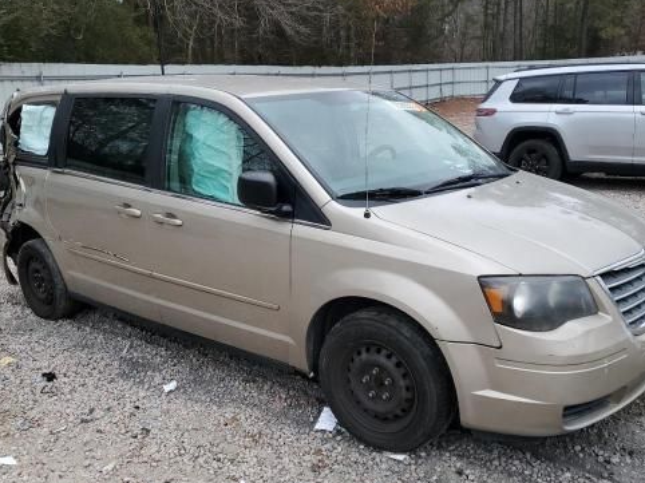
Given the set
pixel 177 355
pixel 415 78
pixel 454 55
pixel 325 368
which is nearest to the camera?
pixel 325 368

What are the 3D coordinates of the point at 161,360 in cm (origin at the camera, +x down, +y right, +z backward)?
(78, -105, -456)

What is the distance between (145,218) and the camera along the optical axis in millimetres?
4173

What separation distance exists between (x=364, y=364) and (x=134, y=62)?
20.1m

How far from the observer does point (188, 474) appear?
10.8 feet

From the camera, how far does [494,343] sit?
9.53 ft

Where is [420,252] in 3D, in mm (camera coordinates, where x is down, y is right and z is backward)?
(48, 433, -3074)

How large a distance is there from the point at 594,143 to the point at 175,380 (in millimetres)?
7313

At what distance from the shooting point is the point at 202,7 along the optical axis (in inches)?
831

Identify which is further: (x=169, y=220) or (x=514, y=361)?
(x=169, y=220)

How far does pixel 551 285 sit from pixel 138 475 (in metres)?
2.08

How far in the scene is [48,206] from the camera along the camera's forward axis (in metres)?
4.95

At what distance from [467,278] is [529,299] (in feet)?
0.86

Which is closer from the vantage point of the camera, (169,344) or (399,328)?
(399,328)

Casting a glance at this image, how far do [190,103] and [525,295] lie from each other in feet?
7.26

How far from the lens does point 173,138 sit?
410cm

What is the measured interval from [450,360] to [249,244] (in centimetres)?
124

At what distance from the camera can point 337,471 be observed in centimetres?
325

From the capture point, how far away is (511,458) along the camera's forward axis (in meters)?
3.30

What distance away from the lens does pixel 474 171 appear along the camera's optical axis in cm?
409

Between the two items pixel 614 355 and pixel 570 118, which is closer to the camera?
pixel 614 355

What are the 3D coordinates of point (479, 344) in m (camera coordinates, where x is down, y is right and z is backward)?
(0.43, 0.66, -2.93)

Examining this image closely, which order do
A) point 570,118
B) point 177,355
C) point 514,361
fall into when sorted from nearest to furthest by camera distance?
point 514,361, point 177,355, point 570,118
